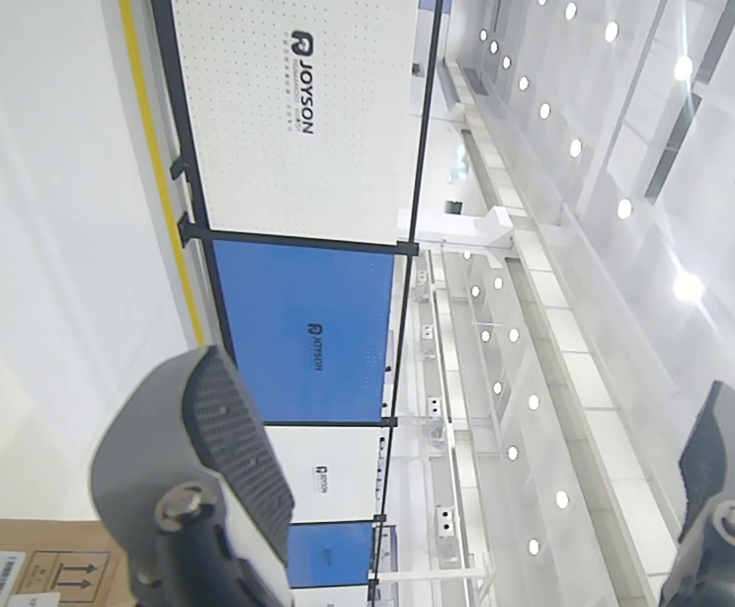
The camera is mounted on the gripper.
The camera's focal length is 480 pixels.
Q1. depth from camera for the point at 126,148
Give it in centimeters. Roughly is fine. Spell it out.
A1. Two hundred four centimetres

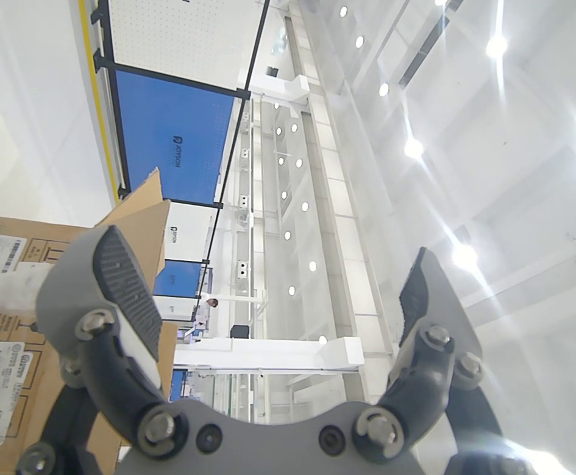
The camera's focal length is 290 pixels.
Q2. depth from camera for the point at 185,99
Give it in centimeters. Roughly is fine. Spell it out.
A2. Two hundred thirty-two centimetres

